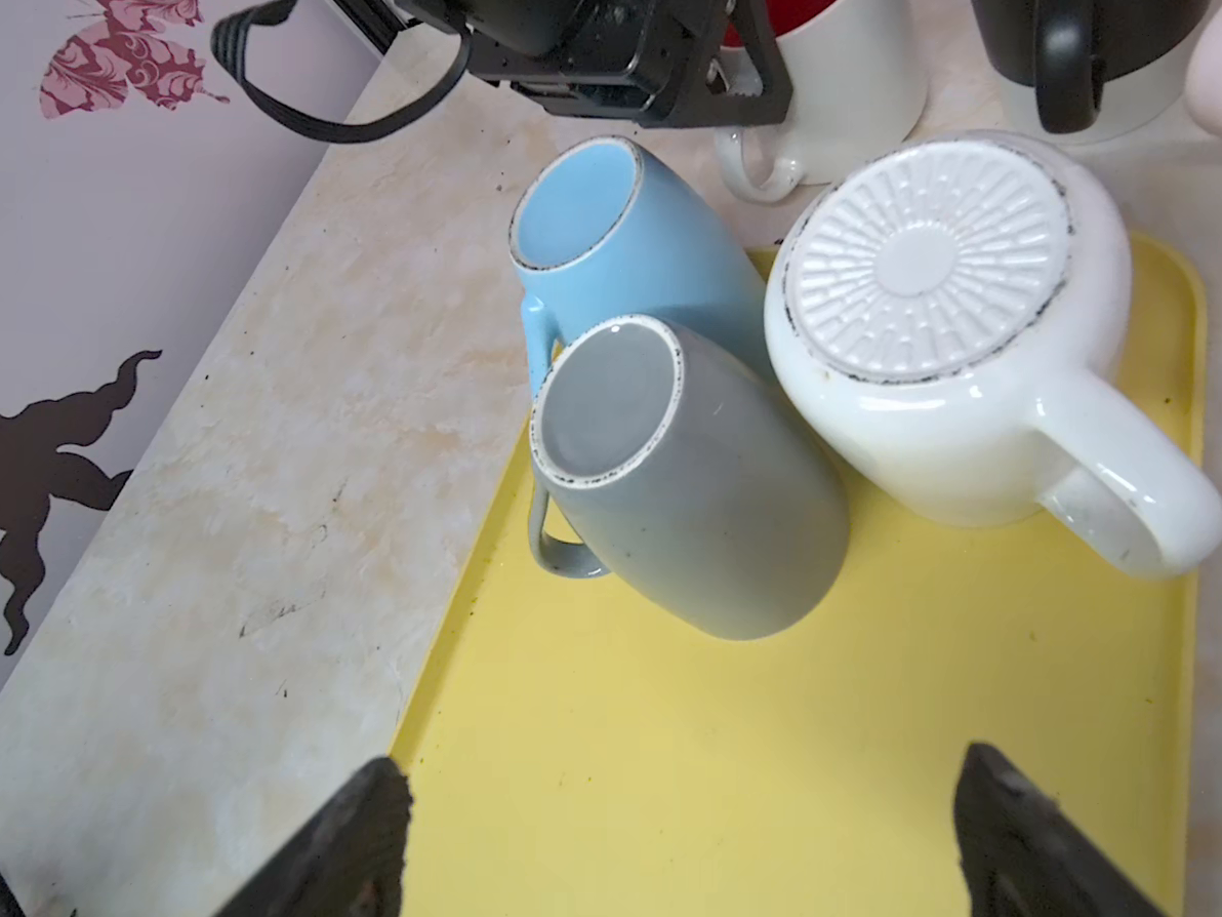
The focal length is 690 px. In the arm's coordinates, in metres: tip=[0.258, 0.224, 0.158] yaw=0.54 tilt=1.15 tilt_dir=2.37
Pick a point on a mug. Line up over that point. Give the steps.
Mug: at (840, 43)
Spot straight below the gripper: (916, 854)
Gap right in the picture: about 0.039 m (measured parallel to the ground, though from here the point appears left of the landing spot)
Gap up in the picture: about 0.250 m
Picture right, in the arm's axes = (cos(yaw), sin(yaw)) = (cos(0.54), sin(0.54)) = (0.858, 0.514)
Picture up, in the arm's axes = (-sin(yaw), cos(yaw)) = (-0.514, 0.858)
Move = gap right * picture right + gap up * picture up = 0.039 * (0.858, 0.514) + 0.250 * (-0.514, 0.858) = (-0.095, 0.235) m
New position = tip + move = (0.258, 0.224) + (-0.095, 0.235) = (0.163, 0.459) m
Distance to move = sqrt((-0.095)^2 + 0.235^2) = 0.253 m
Lined up before the move (within 0.02 m)? 0.253 >= 0.02, so no
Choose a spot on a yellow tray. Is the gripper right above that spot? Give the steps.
Yellow tray: at (785, 823)
Spot straight below the gripper: (916, 854)
Gap right in the picture: about -0.039 m
Gap up in the picture: about 0.009 m
Picture right, in the arm's axes = (cos(yaw), sin(yaw)) = (cos(0.54), sin(0.54)) = (0.858, 0.514)
Picture up, in the arm's axes = (-sin(yaw), cos(yaw)) = (-0.514, 0.858)
Move = gap right * picture right + gap up * picture up = -0.039 * (0.858, 0.514) + 0.009 * (-0.514, 0.858) = (-0.038, -0.012) m
New position = tip + move = (0.258, 0.224) + (-0.038, -0.012) = (0.220, 0.212) m
Distance to move = sqrt((-0.038)^2 + (-0.012)^2) = 0.040 m
Lined up (within 0.02 m)? 0.040 >= 0.02, so no
